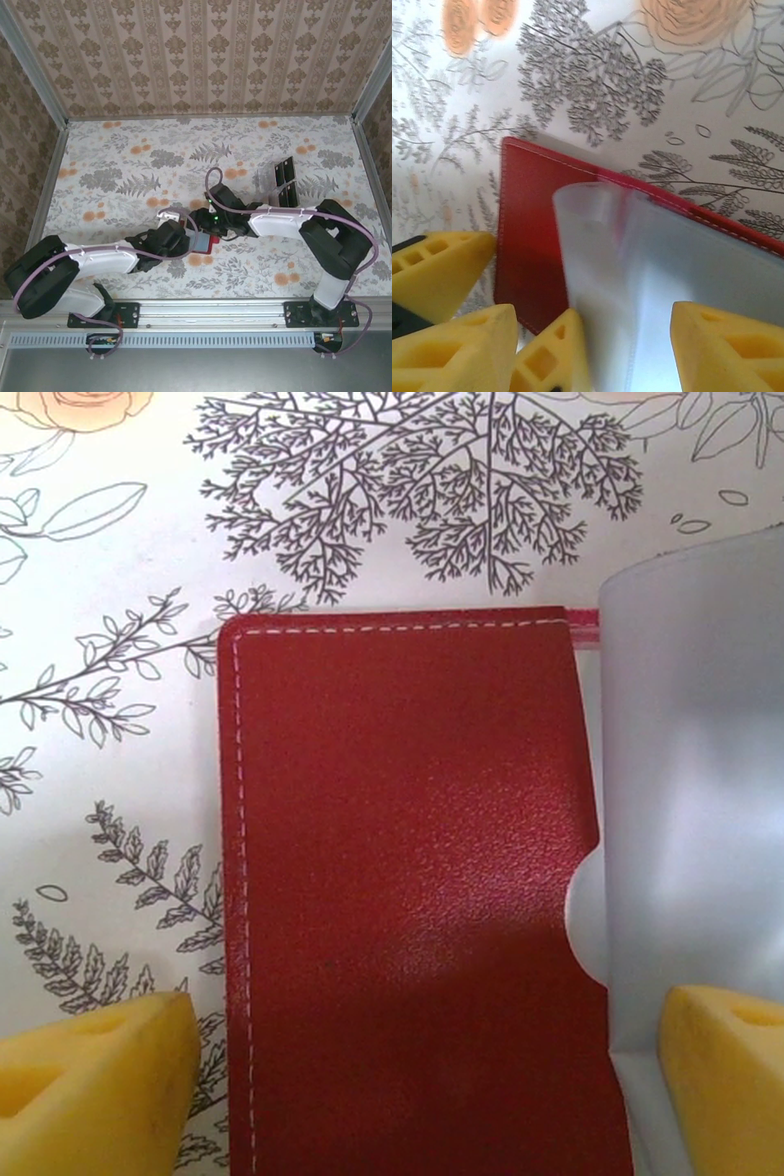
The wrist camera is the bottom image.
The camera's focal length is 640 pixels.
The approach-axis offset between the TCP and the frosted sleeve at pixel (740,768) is 1.6cm.
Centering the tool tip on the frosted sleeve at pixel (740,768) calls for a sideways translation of 4.6cm right.
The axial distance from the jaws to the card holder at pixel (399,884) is 1.2cm.
